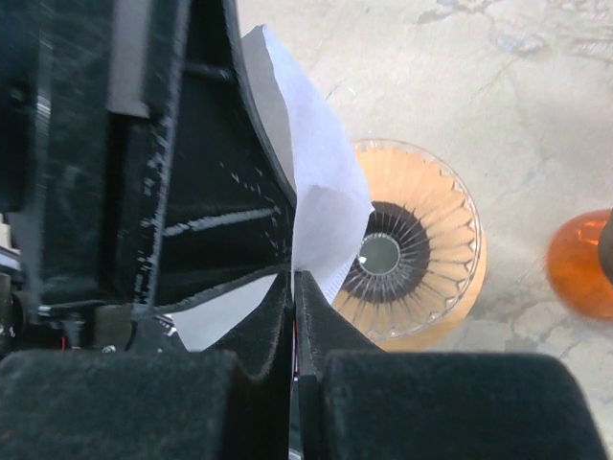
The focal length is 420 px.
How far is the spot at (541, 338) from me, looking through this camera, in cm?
34.5 cm

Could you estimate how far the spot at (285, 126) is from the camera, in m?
0.134 m

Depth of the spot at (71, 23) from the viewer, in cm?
6.5 cm

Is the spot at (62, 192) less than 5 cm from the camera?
no

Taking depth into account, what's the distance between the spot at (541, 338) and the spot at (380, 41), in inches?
12.5 in

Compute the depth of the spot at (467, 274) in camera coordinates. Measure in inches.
9.1 in

